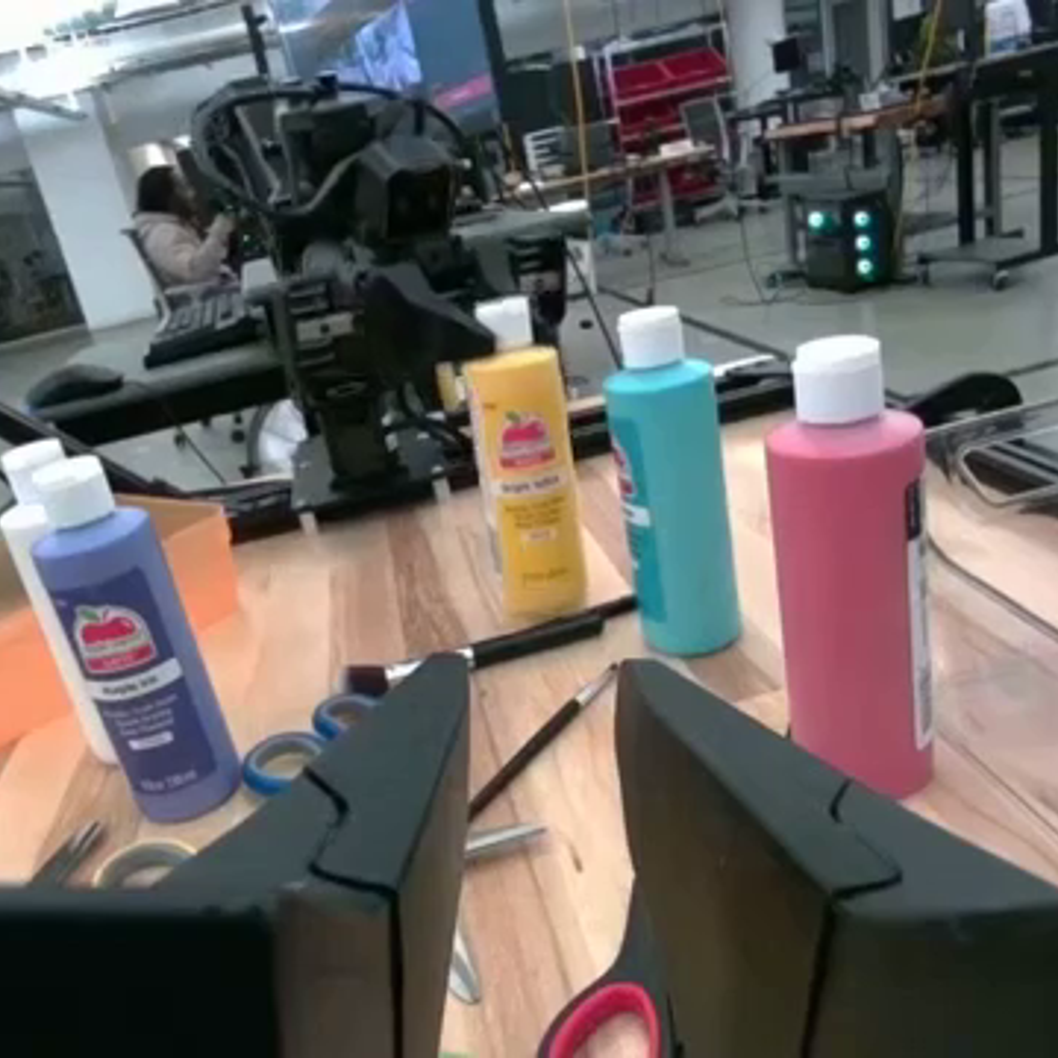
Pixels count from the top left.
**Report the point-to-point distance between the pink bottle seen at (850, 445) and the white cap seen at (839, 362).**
2.6 centimetres

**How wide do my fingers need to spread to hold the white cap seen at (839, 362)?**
2.7 centimetres

